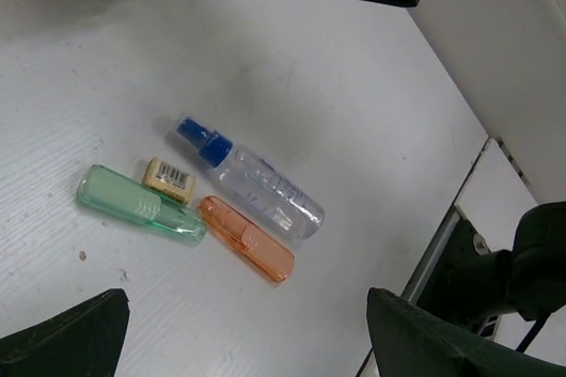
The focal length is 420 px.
[request] Suppose you trimmed away the left half of the picture. Would most of the green highlighter at (106,191) remain?
[reply] No
[request] Which side of the image is free of the green highlighter at (106,191), right or left?
[reply] Right
[request] Compared with the green highlighter at (106,191), does the orange highlighter at (272,261) have more room between it and the photo's bottom edge?
[reply] No
